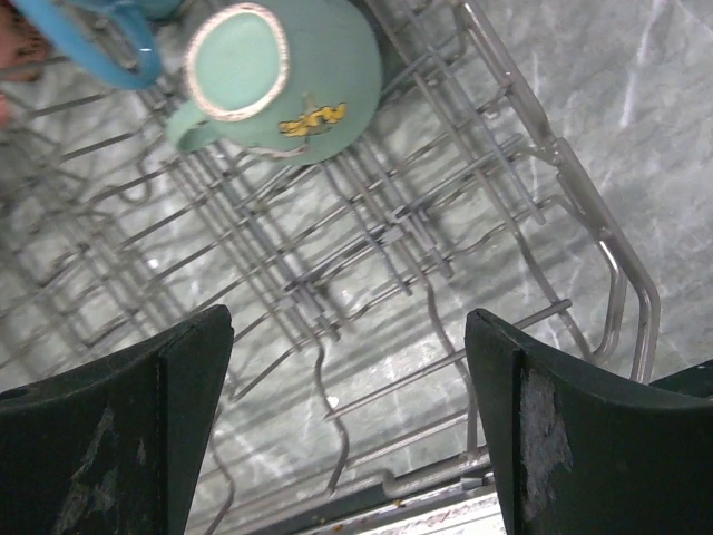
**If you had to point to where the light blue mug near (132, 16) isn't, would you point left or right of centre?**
right

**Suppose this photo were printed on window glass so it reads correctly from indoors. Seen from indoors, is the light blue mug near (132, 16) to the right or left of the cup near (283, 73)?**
left

